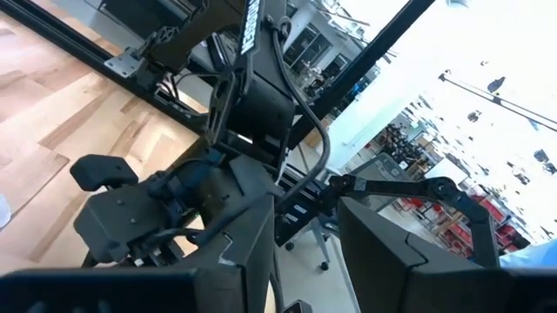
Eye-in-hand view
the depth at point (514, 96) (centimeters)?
407.4
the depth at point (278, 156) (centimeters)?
27.1
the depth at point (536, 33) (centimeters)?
375.3
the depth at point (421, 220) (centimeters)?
484.4
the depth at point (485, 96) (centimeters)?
420.6
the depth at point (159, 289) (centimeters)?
3.4
